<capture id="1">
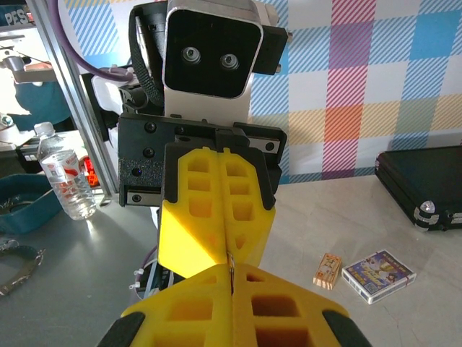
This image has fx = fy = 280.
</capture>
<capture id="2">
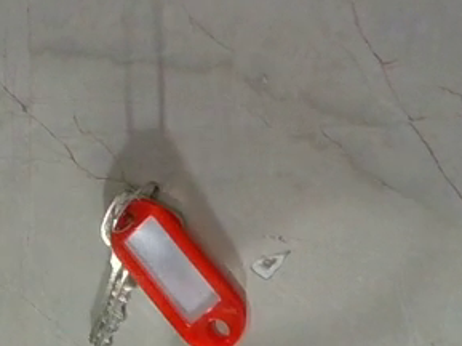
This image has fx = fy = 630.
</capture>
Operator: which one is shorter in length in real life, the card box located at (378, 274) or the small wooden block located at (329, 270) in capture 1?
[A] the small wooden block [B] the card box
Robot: A
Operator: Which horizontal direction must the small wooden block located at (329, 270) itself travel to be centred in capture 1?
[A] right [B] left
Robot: B
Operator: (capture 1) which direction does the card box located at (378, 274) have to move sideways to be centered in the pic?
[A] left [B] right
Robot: A
